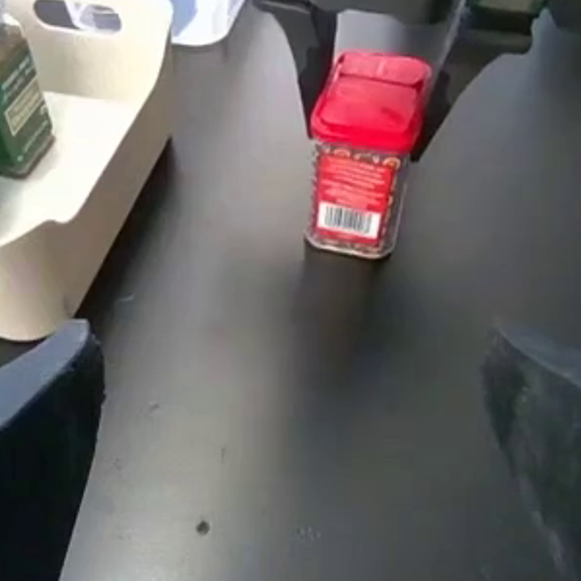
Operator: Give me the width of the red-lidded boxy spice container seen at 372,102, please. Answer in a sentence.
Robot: The red-lidded boxy spice container seen at 372,102 has a width of 4.4cm.
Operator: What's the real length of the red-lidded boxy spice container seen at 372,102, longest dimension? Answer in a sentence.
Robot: Along its longest axis, the red-lidded boxy spice container seen at 372,102 measures 9.8cm.
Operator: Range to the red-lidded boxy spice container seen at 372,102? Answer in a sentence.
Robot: The z-distance from the camera to the red-lidded boxy spice container seen at 372,102 is 28.2cm.
